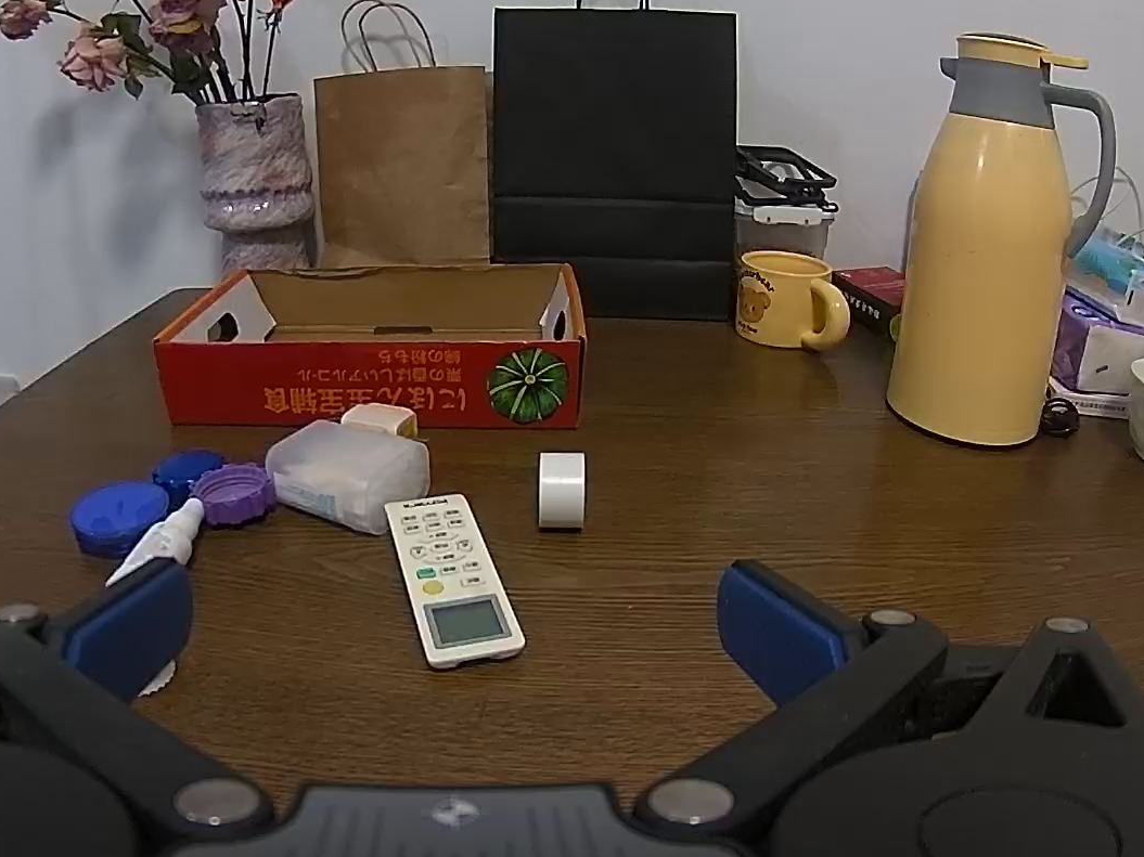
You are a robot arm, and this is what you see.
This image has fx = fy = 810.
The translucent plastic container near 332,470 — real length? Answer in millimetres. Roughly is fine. 100
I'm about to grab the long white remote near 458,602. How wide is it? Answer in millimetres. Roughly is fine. 47
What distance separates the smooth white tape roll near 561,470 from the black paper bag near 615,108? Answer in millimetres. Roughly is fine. 470
